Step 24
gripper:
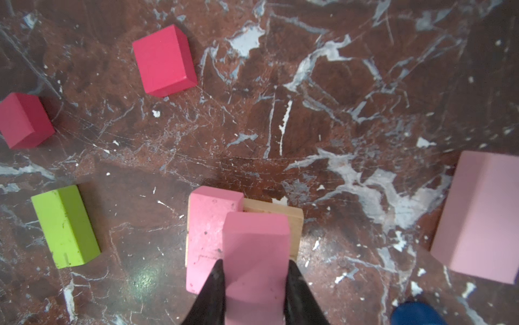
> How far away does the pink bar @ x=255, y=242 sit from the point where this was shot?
3.1 inches.
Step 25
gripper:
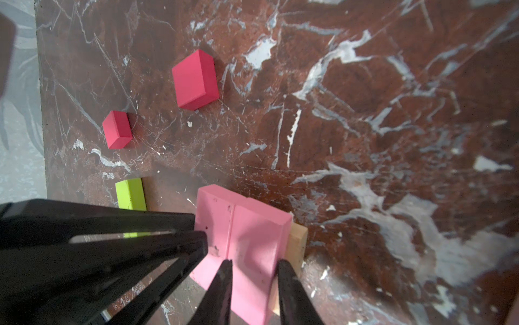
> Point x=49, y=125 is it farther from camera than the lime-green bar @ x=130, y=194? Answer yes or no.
Yes.
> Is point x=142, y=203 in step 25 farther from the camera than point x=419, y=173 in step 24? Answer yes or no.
Yes.
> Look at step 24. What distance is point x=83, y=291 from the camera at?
6.8 inches.
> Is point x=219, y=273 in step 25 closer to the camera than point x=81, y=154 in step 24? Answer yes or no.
Yes.
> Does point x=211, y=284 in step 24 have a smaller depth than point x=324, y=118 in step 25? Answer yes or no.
Yes.
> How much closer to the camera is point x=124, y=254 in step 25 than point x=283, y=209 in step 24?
1.7 inches.
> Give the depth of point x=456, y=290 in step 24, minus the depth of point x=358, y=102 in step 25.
0.8 inches.
